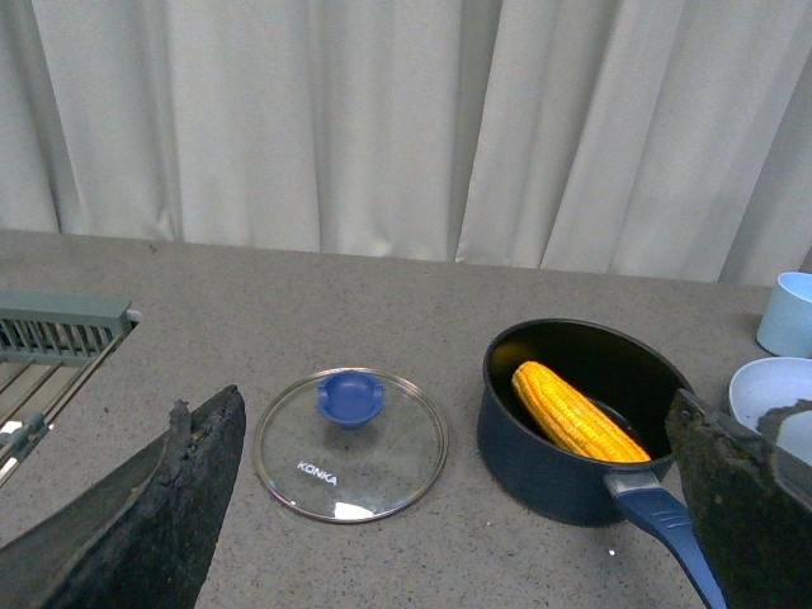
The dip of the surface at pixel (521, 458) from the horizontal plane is 83 degrees.
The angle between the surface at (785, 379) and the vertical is 52 degrees.
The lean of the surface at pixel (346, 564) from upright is 90 degrees.
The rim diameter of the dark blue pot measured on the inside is 15.6 centimetres.
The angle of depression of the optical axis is 33 degrees.
